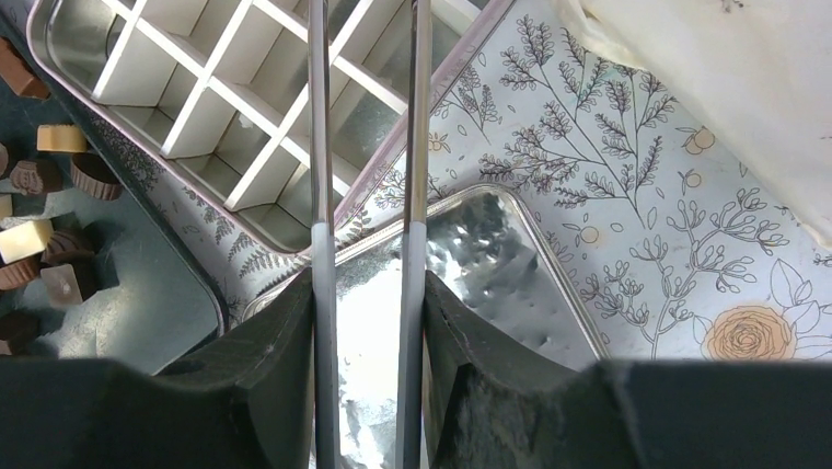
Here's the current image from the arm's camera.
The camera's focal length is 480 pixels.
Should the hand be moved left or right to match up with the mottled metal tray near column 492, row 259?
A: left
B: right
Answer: B
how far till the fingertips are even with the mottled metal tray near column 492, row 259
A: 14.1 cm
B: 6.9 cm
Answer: B
